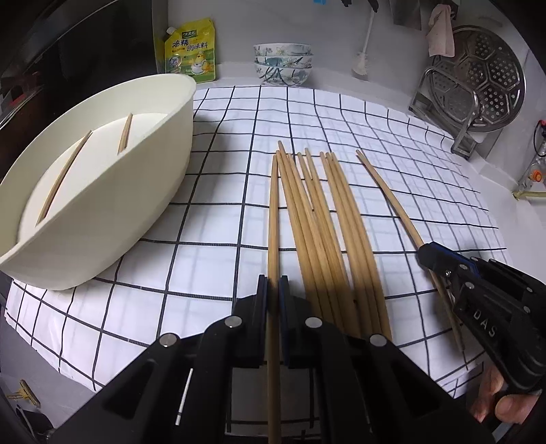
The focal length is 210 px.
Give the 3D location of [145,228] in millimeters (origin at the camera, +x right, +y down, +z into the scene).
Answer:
(-93, -1, 133)

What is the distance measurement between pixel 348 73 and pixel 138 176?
0.54 metres

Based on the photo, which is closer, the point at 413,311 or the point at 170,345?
the point at 170,345

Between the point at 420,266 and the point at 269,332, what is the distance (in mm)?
140

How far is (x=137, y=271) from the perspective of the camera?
0.13m

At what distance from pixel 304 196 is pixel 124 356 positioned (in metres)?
0.18

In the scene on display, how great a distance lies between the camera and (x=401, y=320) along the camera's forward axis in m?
0.12

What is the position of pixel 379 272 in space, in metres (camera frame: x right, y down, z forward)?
(0.083, 0.034, 0.145)

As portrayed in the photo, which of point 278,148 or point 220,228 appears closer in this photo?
point 220,228

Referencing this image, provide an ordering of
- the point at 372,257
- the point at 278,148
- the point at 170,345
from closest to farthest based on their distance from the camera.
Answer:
the point at 170,345, the point at 372,257, the point at 278,148

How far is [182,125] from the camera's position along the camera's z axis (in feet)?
0.41

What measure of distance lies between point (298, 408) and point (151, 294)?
11.7cm

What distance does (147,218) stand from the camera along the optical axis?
129 mm

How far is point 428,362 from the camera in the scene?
9.9 centimetres

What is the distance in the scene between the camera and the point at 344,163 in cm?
22.0

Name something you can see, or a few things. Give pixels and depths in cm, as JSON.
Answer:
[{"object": "chopsticks", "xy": [317, 222], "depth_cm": 16.5}, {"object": "cream container", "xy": [113, 191], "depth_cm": 8.5}, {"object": "checked cloth", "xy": [212, 191], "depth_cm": 17.6}]

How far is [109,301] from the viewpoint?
11.0cm

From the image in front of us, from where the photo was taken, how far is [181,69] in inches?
13.72
